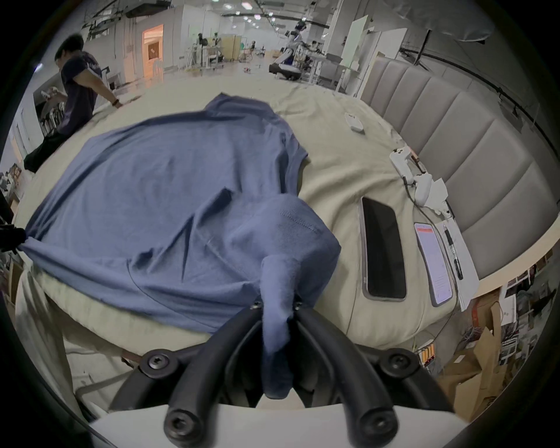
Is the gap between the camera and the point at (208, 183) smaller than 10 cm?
No
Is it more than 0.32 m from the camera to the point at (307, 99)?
Yes
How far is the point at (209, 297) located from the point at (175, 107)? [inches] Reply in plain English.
In the real scene, the point at (209, 297) and the point at (175, 107) are separated by 21.9 in, point to point.
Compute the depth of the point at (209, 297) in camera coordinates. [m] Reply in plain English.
The camera sees the point at (209, 297) at a depth of 0.121 m.
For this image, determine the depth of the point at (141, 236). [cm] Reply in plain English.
The camera is separated from the point at (141, 236) by 15.8 cm.
